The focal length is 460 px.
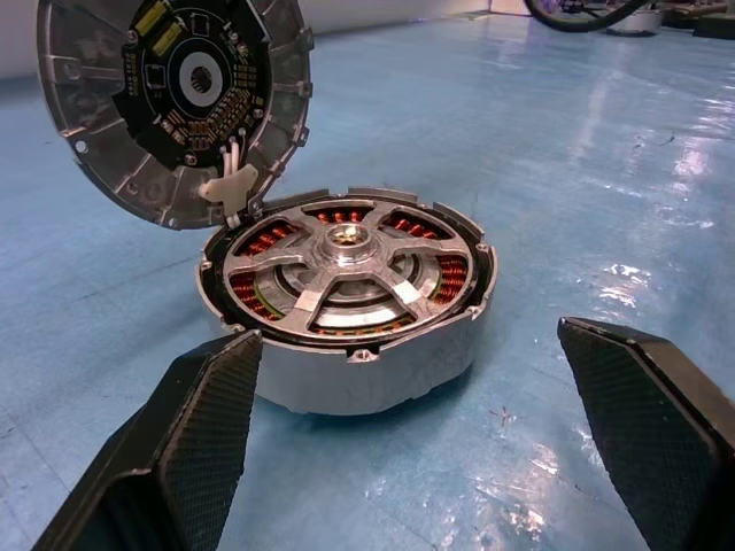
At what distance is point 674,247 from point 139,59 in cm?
21.9

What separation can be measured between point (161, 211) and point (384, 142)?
7.79 inches

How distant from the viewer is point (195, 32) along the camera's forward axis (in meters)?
0.123

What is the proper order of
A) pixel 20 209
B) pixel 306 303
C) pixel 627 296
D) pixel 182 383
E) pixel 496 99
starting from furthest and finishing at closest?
pixel 496 99 > pixel 20 209 > pixel 627 296 > pixel 306 303 > pixel 182 383

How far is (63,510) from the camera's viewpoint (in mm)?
55

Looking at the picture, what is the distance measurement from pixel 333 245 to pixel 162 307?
0.070 m

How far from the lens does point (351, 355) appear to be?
0.351 ft

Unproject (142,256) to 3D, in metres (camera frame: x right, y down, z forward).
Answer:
(-0.093, -0.009, 0.186)

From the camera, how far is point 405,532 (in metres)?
0.102

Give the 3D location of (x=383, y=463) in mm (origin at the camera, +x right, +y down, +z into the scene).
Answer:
(4, 47, 116)

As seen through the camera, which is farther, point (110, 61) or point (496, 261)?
point (496, 261)

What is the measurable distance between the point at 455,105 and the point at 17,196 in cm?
30.7

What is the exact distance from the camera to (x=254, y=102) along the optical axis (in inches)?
5.79

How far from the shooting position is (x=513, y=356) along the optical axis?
147mm

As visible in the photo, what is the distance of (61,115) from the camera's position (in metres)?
0.100

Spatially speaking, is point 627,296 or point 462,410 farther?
point 627,296

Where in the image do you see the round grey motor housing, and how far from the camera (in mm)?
[355,367], 103 mm

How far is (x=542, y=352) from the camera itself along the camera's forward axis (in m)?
0.148

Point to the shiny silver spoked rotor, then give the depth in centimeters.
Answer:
[343,257], 13.8 centimeters
